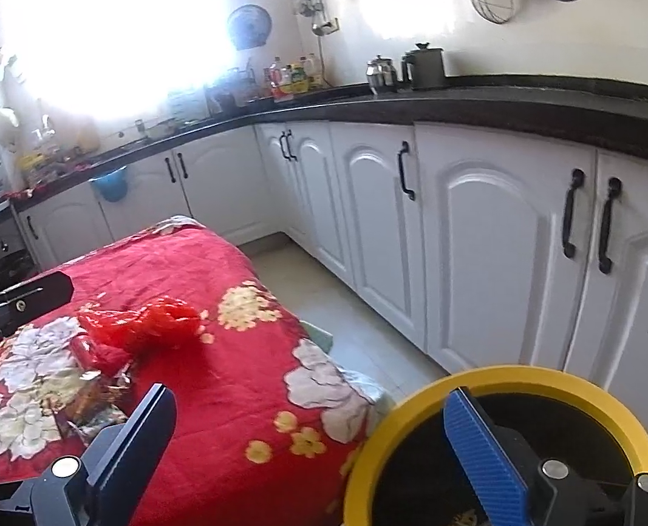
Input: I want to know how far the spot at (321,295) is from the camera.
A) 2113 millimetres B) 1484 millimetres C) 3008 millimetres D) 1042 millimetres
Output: B
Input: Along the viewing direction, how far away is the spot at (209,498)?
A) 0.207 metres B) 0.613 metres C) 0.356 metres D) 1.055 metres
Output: A
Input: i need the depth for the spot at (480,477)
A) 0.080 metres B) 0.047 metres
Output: A
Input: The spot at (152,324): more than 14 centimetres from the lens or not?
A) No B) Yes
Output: B
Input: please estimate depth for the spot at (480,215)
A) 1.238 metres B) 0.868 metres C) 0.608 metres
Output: C
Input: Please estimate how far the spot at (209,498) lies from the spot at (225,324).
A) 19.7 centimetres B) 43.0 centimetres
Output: A
